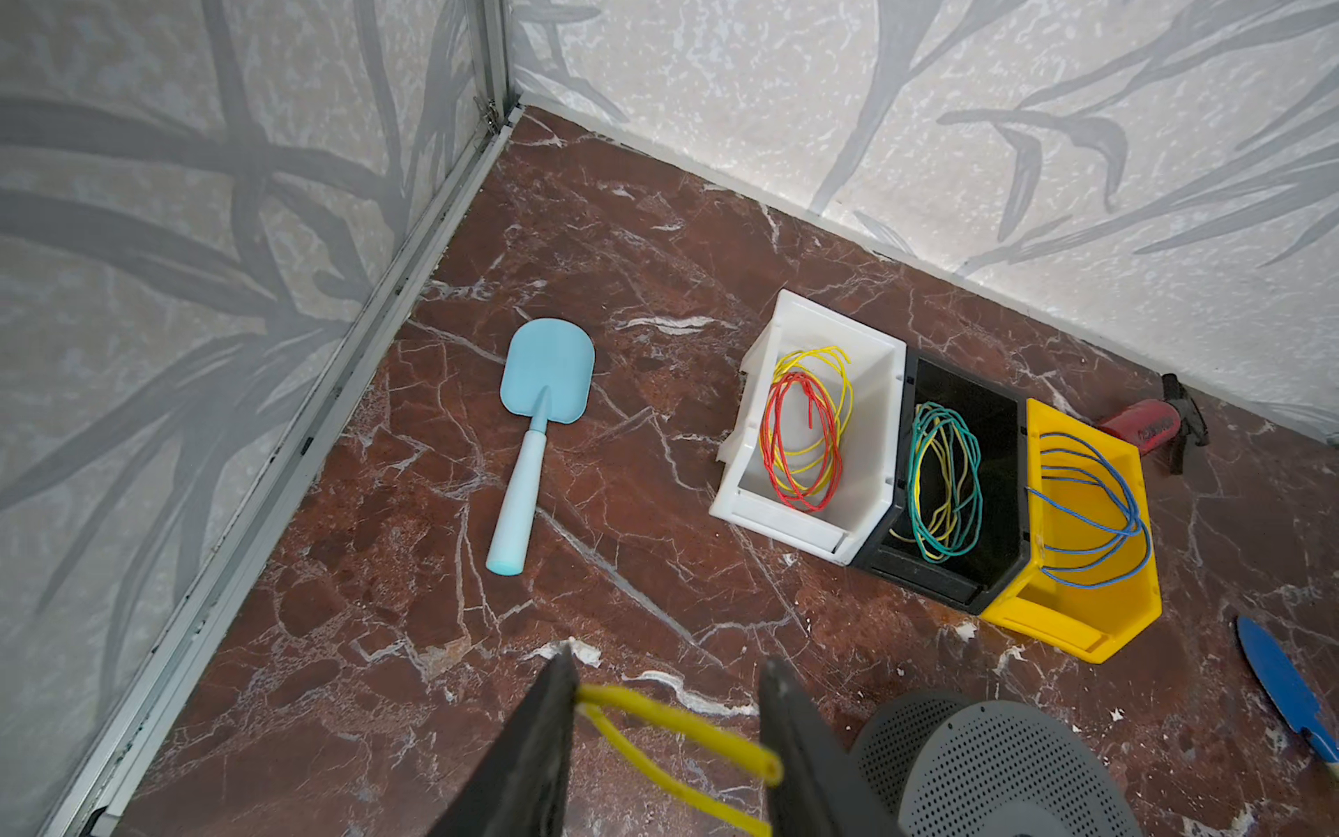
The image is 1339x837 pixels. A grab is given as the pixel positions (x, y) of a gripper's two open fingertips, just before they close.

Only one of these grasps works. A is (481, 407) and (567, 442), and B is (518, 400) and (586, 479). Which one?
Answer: A

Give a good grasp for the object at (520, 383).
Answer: [[513, 435], [561, 444]]

